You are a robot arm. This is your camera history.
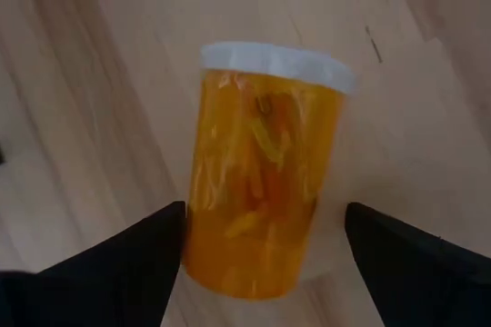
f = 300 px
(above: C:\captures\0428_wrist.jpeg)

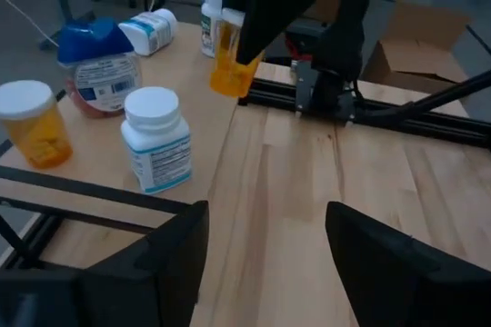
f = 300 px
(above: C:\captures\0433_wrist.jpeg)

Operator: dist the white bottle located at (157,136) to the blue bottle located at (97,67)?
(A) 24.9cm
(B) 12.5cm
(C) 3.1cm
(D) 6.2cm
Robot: B
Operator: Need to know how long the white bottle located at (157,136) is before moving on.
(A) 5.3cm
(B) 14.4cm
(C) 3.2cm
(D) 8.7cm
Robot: D
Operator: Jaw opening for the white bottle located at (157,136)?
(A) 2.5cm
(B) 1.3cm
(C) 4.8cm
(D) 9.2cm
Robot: C
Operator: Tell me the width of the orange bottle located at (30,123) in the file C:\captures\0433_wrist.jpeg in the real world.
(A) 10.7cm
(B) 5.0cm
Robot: B
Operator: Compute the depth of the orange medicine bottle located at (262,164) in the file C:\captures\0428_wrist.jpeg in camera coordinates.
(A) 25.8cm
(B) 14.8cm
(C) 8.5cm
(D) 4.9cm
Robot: C
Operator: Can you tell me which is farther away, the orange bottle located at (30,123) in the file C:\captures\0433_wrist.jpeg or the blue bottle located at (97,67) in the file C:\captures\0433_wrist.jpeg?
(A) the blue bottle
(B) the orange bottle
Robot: A
